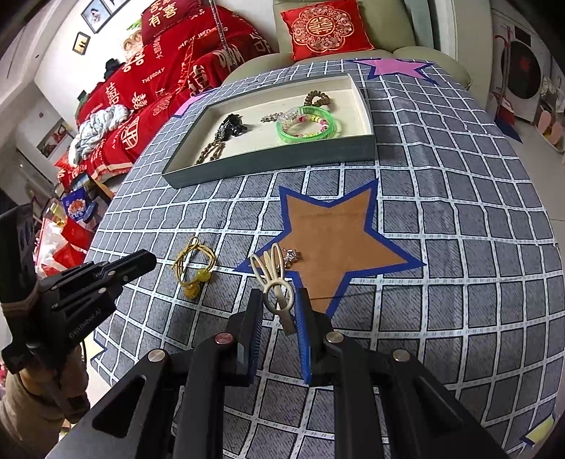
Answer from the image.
Comparing the spot at pixel (259, 106) and the spot at pixel (316, 295), the smaller distance from the camera belongs to the spot at pixel (316, 295).
distance from the spot at pixel (301, 405) to the spot at pixel (357, 336) is roughly 6.8 cm
Between the spot at pixel (301, 405) and the spot at pixel (150, 277), the greater distance from the camera belongs to the spot at pixel (150, 277).
Seen from the camera, the spot at pixel (357, 336) lies at a depth of 14.3 cm.
Taking depth into account, the spot at pixel (150, 277) and the spot at pixel (316, 295) are 20.1 cm apart.
